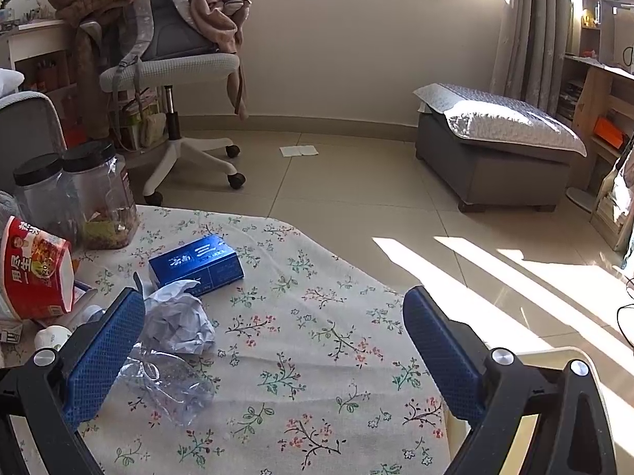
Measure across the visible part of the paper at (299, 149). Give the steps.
True size ≈ 16.8 cm
Edge pixels: (281, 151), (316, 149)
Size in pixels = sqrt((316 - 281)^2 + (151 - 149)^2) = 35 px
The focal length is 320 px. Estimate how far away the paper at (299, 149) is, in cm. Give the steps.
Depth = focal length * true size / size in pixels = 320 * 16.8 / 35 = 153.6 cm
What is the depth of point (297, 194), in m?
1.14
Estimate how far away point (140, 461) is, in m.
0.19
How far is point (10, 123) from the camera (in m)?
0.41
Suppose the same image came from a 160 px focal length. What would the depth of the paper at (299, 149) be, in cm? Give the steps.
Depth = focal length * true size / size in pixels = 160 * 16.8 / 35 = 76.8 cm
